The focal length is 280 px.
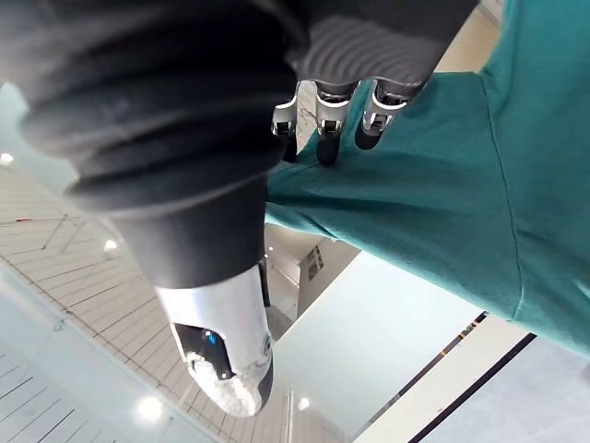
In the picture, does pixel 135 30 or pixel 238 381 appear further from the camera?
pixel 238 381

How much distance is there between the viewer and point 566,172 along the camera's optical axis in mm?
126

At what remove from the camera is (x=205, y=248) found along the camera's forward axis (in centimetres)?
5.6

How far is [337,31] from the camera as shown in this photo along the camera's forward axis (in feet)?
0.172

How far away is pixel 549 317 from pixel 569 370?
0.545m

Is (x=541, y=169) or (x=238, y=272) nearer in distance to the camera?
(x=238, y=272)

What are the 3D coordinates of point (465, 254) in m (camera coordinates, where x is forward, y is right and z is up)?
(0.122, 0.079, -0.010)

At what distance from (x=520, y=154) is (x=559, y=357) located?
554mm

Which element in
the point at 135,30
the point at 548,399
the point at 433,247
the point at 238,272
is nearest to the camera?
the point at 135,30

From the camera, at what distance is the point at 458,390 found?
0.486 m

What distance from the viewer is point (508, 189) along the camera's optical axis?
13.2 cm

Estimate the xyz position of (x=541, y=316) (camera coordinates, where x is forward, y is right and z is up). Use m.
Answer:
(0.127, 0.119, -0.040)

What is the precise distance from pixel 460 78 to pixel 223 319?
16.6 cm

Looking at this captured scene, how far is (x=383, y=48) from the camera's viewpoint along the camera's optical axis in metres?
0.056

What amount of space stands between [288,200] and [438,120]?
90mm

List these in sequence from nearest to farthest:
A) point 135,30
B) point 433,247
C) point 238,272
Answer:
point 135,30, point 238,272, point 433,247

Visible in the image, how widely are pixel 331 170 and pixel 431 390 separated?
53.5 cm

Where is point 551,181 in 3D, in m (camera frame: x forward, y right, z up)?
(0.127, 0.123, 0.023)

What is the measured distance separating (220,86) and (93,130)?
0.78 inches

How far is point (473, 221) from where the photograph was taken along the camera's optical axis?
0.129 metres

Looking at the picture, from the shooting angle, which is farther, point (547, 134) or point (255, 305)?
point (547, 134)

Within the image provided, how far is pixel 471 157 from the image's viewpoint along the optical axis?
137mm

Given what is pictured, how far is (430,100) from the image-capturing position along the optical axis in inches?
5.74
